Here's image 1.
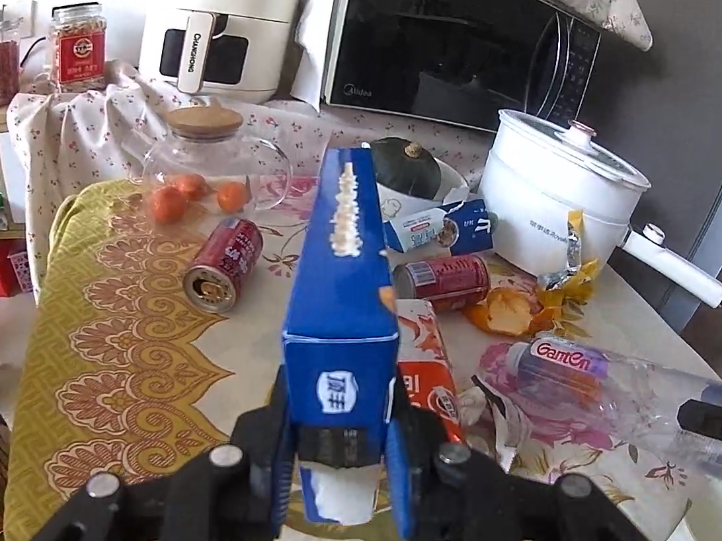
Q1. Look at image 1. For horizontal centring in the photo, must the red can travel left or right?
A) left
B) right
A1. B

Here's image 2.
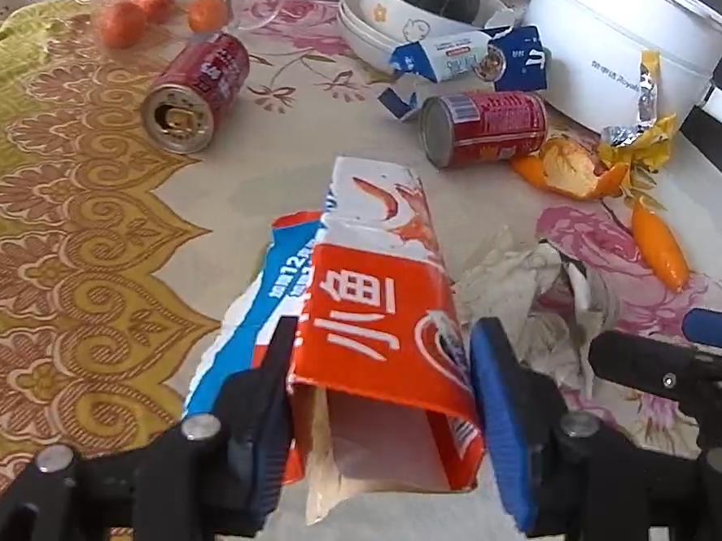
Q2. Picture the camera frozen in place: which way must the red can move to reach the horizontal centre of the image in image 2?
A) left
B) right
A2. A

